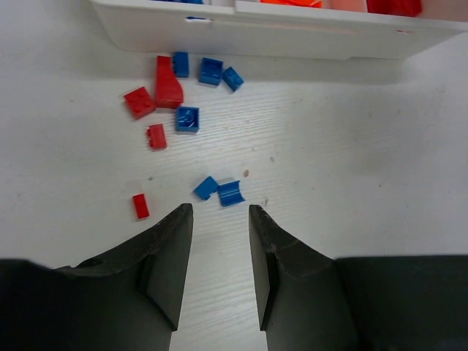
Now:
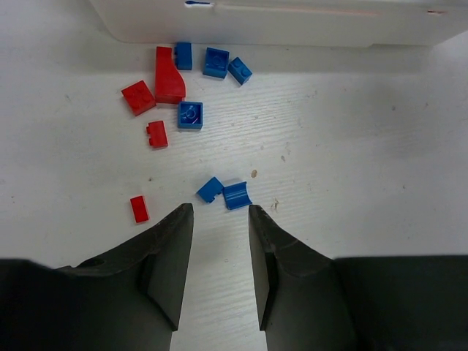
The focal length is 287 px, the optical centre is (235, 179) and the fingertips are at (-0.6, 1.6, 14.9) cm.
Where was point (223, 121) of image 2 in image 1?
[217, 124]
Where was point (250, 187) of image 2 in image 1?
[242, 185]
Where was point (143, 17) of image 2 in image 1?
[147, 29]
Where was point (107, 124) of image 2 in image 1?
[109, 127]
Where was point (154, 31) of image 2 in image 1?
[155, 42]
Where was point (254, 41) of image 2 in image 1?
[246, 52]
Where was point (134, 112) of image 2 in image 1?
[136, 116]
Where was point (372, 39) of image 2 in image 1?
[350, 52]
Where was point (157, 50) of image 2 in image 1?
[158, 58]
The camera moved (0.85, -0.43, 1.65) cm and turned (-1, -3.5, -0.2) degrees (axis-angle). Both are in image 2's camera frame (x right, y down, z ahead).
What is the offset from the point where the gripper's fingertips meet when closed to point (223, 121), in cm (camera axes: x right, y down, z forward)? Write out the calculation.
Same point in image 1: (217, 124)
Lens distortion: small
Corrected for the turn = (217, 124) rotated by (1, 3.5, 0.2) degrees = (235, 119)
Shift in x = 235 - 223 = 12 px
Pixels from centre = 235 - 235 = 0 px
Depth = (focal length * move right - pixels from centre * move ahead) / shift = (287 * 0.85 - 0 * 1.65) / 12 = (243.95 - 0) / 12 = 243.95 / 12 = 20.3 cm
Right of the camera = (x - centre x) * depth / focal length = (223 - 235) * 20.3 / 287 = -0.8 cm
Down from the camera = (y - centre y) * depth / focal length = (121 - 179) * 20.3 / 287 = -4.1 cm
From the fingertips = (right, down, depth) - fingertips = (-0.8, -4.1, 20.3) - (-0.6, 1.6, 14.9) = (-0.2, -5.7, 5.4) cm
Between the fingers? no
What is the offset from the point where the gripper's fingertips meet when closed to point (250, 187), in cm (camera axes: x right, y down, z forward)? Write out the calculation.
Same point in image 1: (242, 185)
Lens distortion: small
Corrected for the turn = (242, 185) rotated by (1, 3.5, 0.2) degrees = (260, 180)
Shift in x = 260 - 250 = 10 px
Pixels from centre = 260 - 235 = 25 px
Depth = (focal length * move right - pixels from centre * move ahead) / shift = (287 * 0.85 - 25 * 1.65) / 10 = (243.95 - 41.25) / 10 = 202.7 / 10 = 20.3 cm
Right of the camera = (x - centre x) * depth / focal length = (250 - 235) * 20.3 / 287 = 1.1 cm
Down from the camera = (y - centre y) * depth / focal length = (187 - 179) * 20.3 / 287 = 0.6 cm
From the fingertips = (right, down, depth) - fingertips = (1.1, 0.6, 20.3) - (-0.6, 1.6, 14.9) = (1.7, -1.0, 5.4) cm
Between the fingers? no
